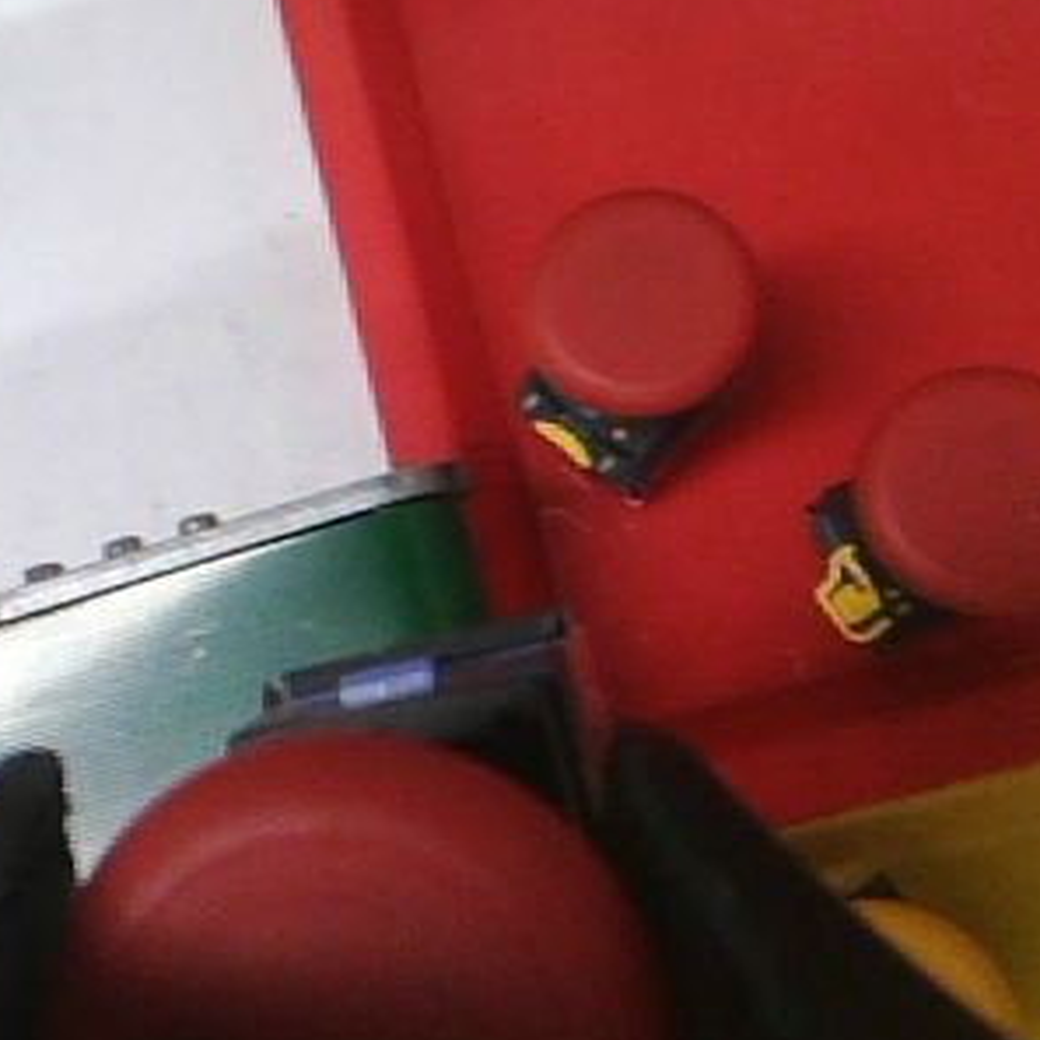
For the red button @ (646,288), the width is 35 mm.
